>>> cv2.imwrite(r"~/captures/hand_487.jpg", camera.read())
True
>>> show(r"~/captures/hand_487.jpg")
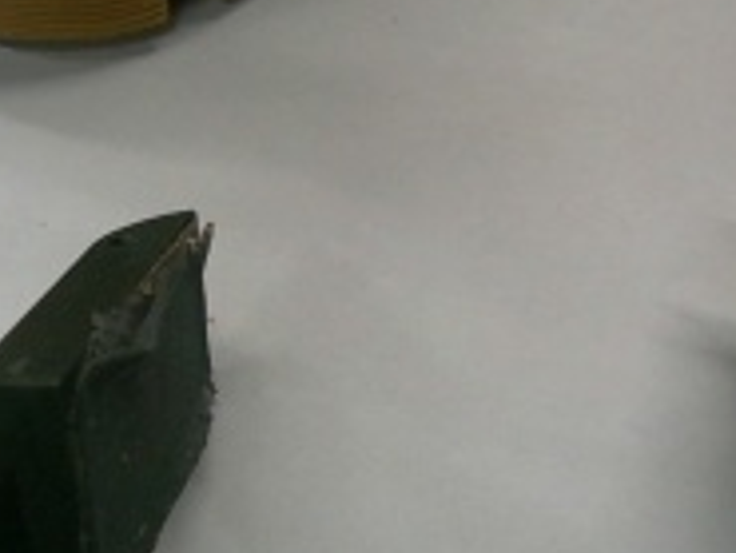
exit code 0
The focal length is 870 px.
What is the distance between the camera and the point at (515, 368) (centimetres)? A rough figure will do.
11 cm

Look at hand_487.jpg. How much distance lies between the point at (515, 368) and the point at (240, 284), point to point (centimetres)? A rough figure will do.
4 cm

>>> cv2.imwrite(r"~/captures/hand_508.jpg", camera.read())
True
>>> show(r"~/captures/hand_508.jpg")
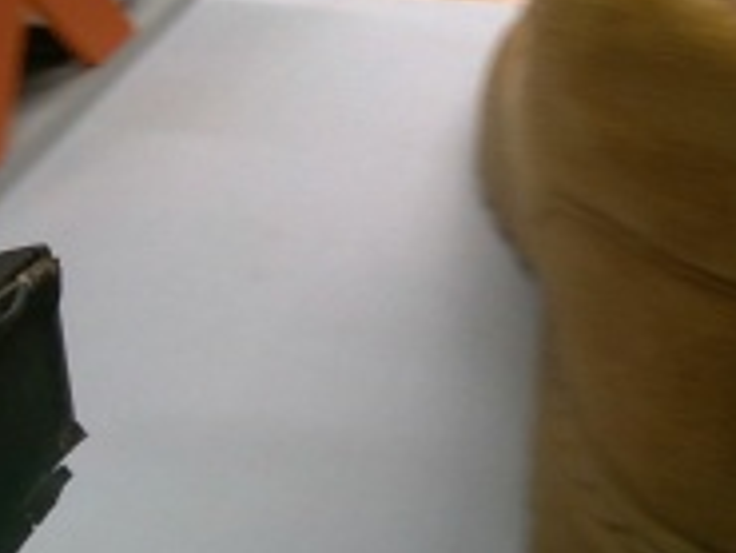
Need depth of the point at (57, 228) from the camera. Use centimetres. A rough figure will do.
30 cm

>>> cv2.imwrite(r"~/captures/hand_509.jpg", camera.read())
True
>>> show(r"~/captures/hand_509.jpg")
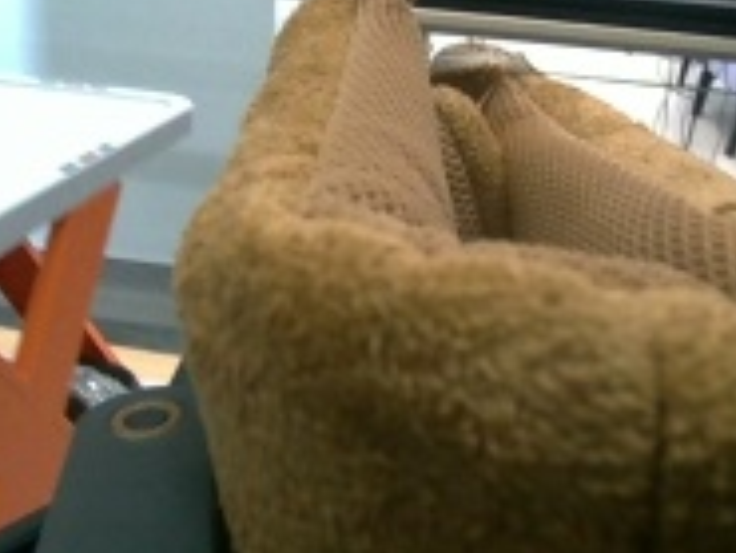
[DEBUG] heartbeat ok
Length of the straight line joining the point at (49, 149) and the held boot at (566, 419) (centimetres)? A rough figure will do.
31 cm

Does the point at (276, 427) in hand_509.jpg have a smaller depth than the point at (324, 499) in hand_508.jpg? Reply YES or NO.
YES

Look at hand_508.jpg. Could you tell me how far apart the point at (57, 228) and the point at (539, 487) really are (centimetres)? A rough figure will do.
19 cm

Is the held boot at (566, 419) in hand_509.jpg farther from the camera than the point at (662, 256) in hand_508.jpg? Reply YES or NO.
NO

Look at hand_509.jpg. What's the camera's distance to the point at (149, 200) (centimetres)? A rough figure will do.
189 cm

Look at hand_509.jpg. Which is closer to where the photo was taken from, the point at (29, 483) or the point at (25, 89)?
the point at (29, 483)

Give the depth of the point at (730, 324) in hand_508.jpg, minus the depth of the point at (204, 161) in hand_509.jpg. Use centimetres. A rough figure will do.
-169 cm

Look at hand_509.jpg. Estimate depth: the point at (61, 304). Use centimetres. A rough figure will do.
31 cm

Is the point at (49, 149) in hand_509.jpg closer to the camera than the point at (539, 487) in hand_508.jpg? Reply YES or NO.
NO

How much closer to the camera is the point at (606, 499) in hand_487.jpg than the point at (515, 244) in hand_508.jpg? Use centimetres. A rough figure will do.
20 cm

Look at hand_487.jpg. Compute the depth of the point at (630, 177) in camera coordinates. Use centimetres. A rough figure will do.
12 cm

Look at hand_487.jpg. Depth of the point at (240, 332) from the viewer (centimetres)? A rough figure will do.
11 cm

